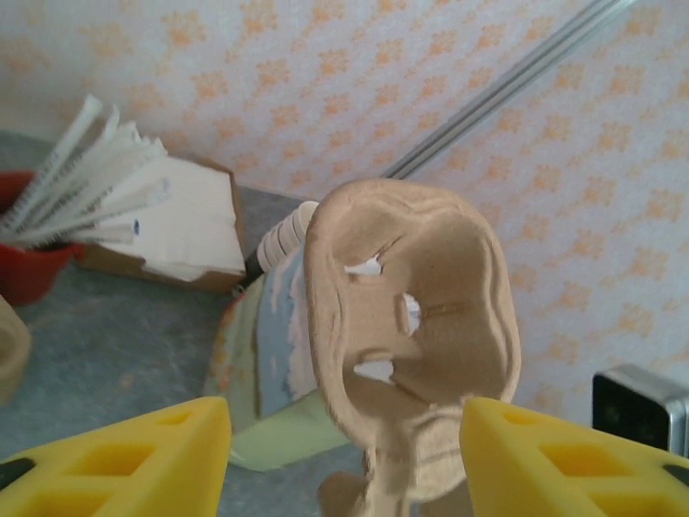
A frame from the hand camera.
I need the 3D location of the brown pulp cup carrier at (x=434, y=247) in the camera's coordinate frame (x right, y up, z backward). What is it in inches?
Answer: (1.7, 0.2, -7.7)
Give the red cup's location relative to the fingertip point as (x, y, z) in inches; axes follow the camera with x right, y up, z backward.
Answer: (-11.6, 0.9, -11.9)
